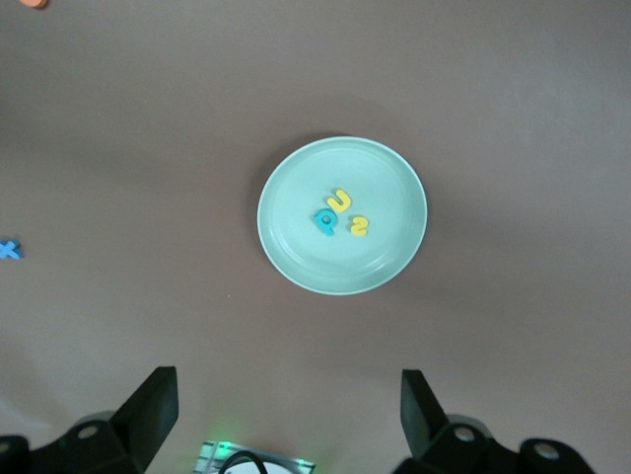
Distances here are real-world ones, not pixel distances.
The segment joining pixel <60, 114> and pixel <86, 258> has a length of 178 mm.
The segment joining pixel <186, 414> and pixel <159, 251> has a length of 290 mm.
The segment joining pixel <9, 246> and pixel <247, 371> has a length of 352 mm.
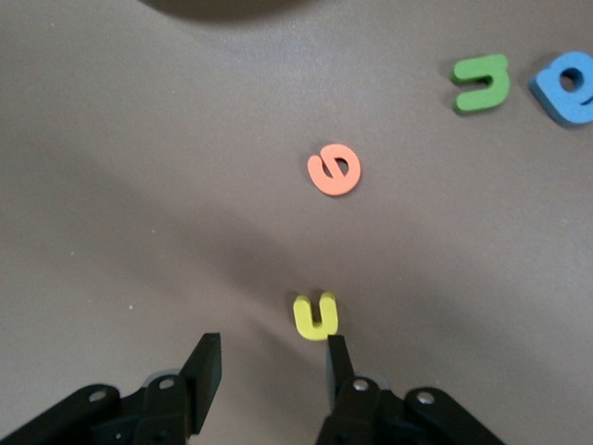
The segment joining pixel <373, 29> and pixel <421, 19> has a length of 23 mm.
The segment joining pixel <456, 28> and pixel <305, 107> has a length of 82 mm.
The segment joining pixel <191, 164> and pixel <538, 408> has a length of 236 mm.
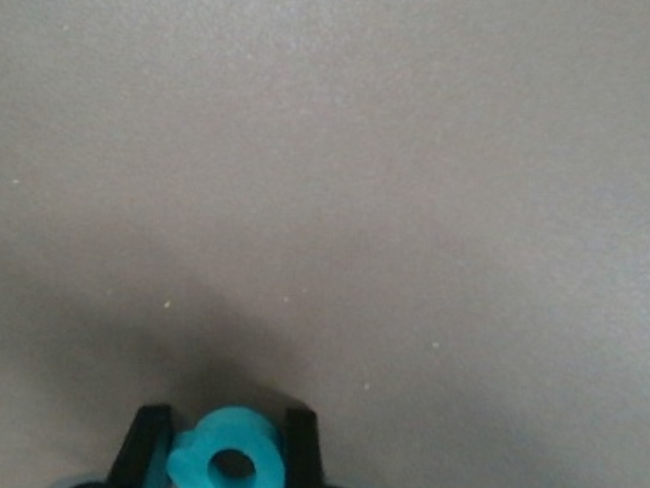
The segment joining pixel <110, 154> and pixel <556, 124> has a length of 99 mm.
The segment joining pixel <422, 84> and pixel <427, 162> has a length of 17 mm.
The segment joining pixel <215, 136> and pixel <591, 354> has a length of 100 mm.
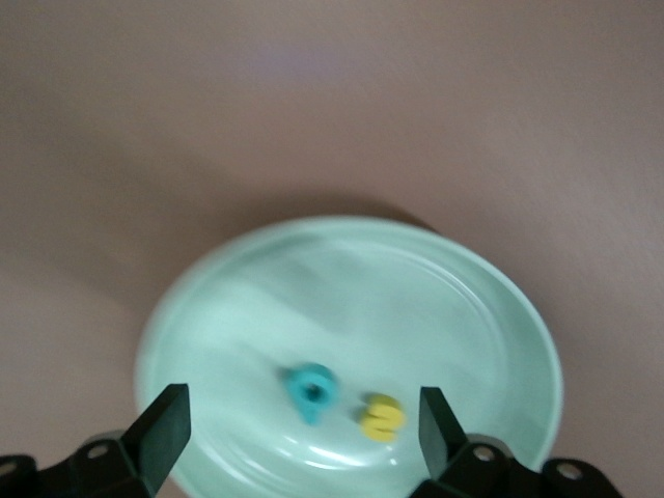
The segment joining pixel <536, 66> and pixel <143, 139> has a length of 168 mm.
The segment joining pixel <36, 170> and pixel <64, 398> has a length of 131 mm.
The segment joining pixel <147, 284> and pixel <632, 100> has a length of 233 mm.
